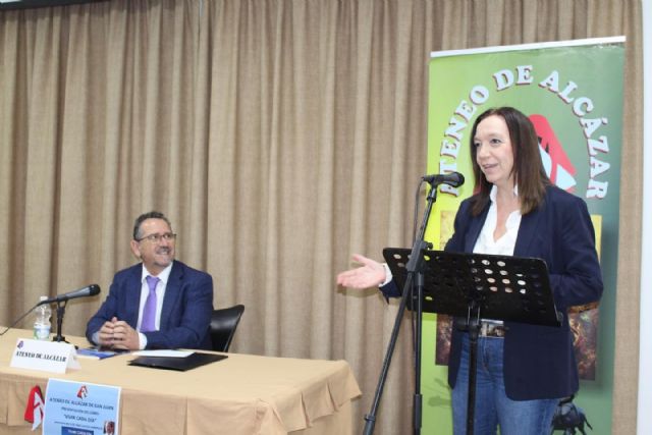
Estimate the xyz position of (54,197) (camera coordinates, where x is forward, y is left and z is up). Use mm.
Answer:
(5238, 2063, 155)

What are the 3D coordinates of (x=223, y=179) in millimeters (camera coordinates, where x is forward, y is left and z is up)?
(4695, 697, 257)

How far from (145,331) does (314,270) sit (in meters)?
1.23

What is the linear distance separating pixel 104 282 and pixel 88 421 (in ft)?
8.37

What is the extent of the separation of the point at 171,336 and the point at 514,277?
1988 millimetres

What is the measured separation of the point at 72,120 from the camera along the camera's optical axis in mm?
5160

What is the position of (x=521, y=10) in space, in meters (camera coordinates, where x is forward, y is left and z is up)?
(4.11, -1.16, 1.23)

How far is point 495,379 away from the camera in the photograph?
2.31 metres

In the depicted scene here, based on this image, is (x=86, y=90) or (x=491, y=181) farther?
(x=86, y=90)

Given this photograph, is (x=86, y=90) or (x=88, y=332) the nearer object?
(x=88, y=332)

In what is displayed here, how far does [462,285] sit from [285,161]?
264 cm

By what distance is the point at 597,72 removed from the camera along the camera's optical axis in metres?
3.54

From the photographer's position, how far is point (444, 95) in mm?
3857

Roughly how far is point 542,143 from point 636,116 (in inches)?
22.0

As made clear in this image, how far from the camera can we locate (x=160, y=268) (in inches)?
149

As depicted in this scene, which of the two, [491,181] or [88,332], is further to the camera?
[88,332]

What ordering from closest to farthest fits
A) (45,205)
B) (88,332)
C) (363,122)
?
(88,332)
(363,122)
(45,205)

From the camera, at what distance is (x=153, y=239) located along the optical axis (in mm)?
3758

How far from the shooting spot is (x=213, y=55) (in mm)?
4777

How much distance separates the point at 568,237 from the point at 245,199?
2.84 m

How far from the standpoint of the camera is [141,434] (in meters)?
2.50

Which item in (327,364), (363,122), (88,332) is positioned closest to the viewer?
(327,364)

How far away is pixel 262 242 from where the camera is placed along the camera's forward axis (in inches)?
185
